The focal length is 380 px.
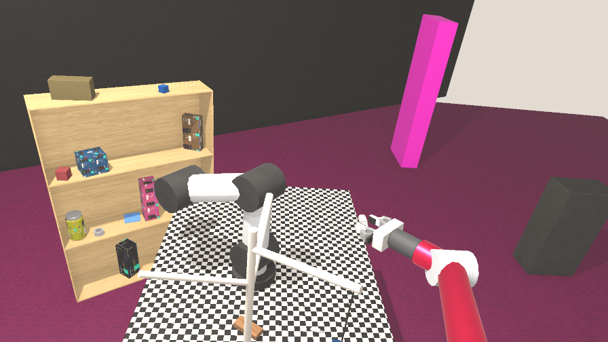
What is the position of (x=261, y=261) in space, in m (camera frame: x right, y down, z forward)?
(-0.115, 0.245, 1.038)

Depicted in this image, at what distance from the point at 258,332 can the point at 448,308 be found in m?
0.505

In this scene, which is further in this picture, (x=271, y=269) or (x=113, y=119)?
(x=113, y=119)

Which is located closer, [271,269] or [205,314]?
[205,314]

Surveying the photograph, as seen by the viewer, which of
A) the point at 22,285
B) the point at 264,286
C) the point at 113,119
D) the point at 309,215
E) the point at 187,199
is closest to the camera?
the point at 187,199

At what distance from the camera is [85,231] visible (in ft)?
5.638

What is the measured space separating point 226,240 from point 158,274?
796 millimetres

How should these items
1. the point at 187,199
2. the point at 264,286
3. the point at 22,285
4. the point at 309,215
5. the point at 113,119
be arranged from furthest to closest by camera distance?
the point at 22,285
the point at 113,119
the point at 309,215
the point at 264,286
the point at 187,199

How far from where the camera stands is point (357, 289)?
1.404 feet

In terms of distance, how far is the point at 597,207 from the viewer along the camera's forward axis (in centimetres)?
208.8

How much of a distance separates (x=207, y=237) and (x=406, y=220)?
176.4 centimetres

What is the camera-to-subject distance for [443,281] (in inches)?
27.11

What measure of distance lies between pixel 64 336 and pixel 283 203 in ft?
3.705

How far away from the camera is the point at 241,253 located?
3.390 ft

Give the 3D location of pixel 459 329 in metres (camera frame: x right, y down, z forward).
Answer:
(0.225, 0.229, 0.554)

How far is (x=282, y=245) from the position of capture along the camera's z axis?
125.7 cm

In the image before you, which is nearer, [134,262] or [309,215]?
[309,215]

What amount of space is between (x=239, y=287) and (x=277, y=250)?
14.5cm

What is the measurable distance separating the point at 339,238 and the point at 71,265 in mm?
1379

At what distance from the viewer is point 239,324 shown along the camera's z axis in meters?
0.958

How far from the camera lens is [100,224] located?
180.5 cm

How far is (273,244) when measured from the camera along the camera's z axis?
3.530ft

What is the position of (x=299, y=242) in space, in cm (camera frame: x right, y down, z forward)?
(-1.5, 23.8, 127.8)
